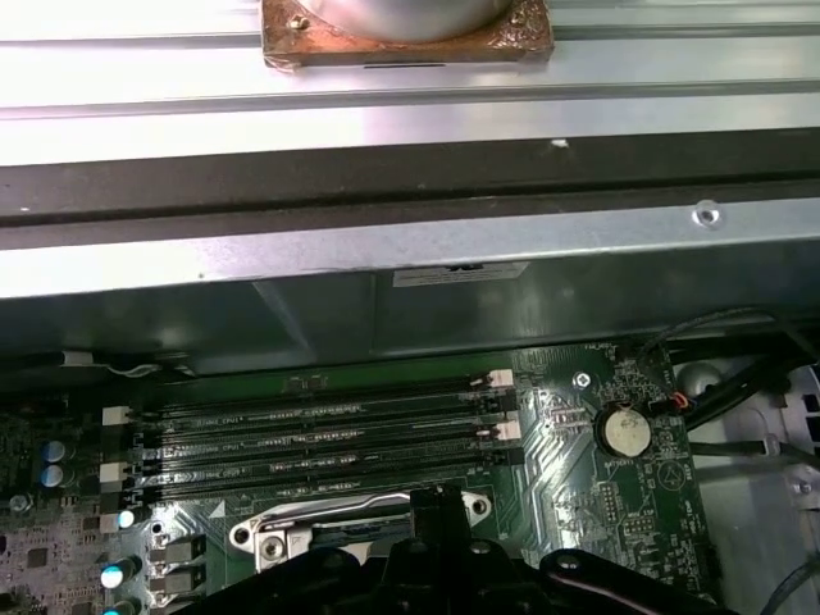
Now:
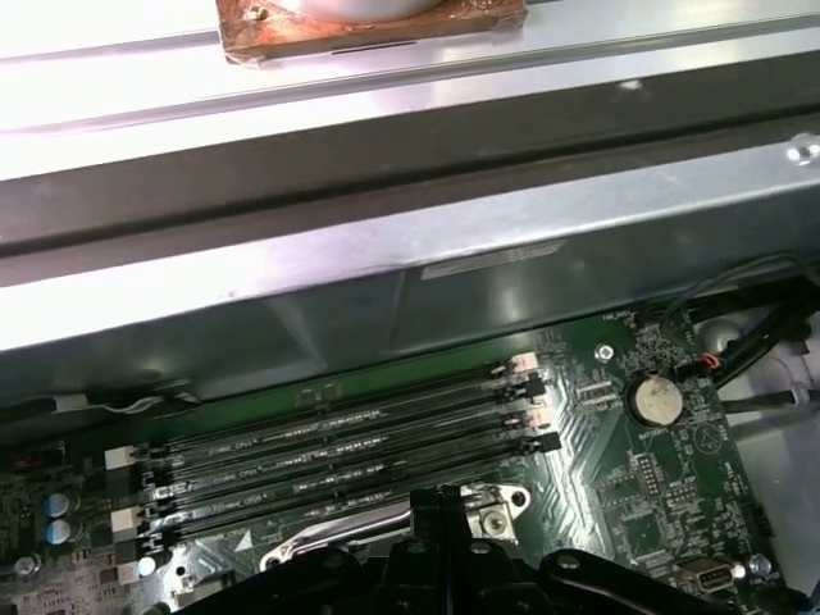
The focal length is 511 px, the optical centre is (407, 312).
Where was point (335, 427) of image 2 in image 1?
[316, 415]
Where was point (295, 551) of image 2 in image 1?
[263, 525]
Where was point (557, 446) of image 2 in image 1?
[522, 462]
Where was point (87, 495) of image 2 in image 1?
[83, 446]
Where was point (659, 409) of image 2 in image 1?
[627, 440]
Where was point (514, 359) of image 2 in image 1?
[491, 374]
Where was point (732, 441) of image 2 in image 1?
[695, 481]
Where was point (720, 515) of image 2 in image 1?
[674, 551]
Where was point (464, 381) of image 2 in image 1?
[443, 389]
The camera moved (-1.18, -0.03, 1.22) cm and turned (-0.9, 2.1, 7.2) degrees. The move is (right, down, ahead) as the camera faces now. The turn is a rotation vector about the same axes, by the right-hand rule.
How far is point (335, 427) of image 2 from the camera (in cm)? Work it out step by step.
In image 1: (316, 415)
Lens distortion: small
With the camera's turn undone = (316, 415) rotated by (0.9, -2.1, -7.2) degrees = (310, 419)
Disparity in x = 310 - 335 = -25 px
Pixels from centre = 310 - 407 = -97 px
Depth = (focal length × move right - pixels from centre × move ahead) / disparity = (511 × (-1.18) - (-97) × 1.22) / (-25) = (-602.98 - (-118.34)) / (-25) = -484.64 / (-25) = 19.4 cm
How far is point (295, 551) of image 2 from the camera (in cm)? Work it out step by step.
In image 1: (263, 525)
Lens distortion: small
With the camera's turn undone = (263, 525) rotated by (0.9, -2.1, -7.2) degrees = (271, 535)
Disparity in x = 271 - 295 = -24 px
Pixels from centre = 271 - 407 = -136 px
Depth = (focal length × move right - pixels from centre × move ahead) / disparity = (511 × (-1.18) - (-136) × 1.22) / (-24) = (-602.98 - (-165.92)) / (-24) = -437.06 / (-24) = 18.2 cm
